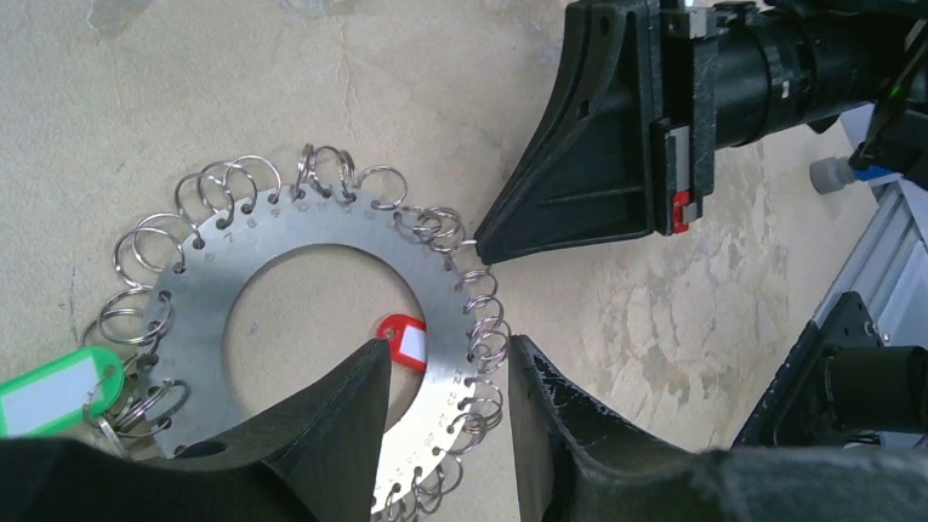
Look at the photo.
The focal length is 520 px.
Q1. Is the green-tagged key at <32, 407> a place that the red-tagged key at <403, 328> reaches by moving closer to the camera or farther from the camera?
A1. Closer.

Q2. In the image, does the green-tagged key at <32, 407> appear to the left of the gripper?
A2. Yes.

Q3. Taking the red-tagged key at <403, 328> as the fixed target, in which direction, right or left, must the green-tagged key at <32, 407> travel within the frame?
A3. Right.

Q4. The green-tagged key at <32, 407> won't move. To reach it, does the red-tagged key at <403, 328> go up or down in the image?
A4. Down.

